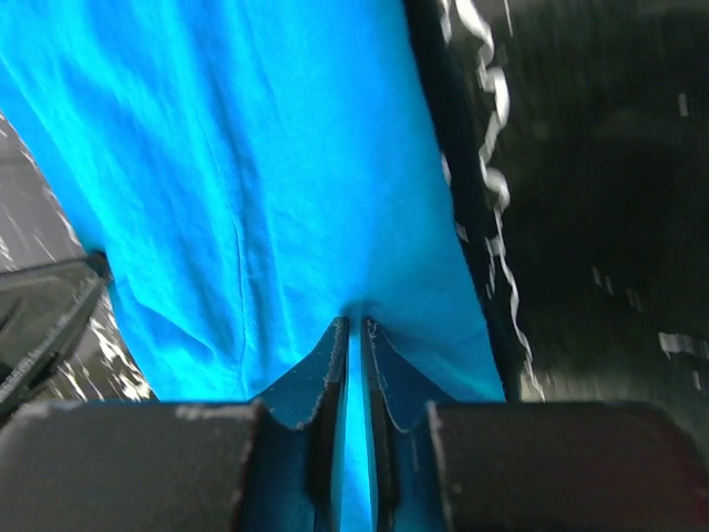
farther object (pixel x=575, y=39 | pixel x=414, y=163)	pixel x=414, y=163
pixel x=402, y=411 distance from viewpoint	7 cm
deeper of pixel x=639, y=259 and pixel x=221, y=295	pixel x=221, y=295
camera range to pixel x=428, y=128	11 cm
pixel x=489, y=75 depth from viewpoint	10 cm
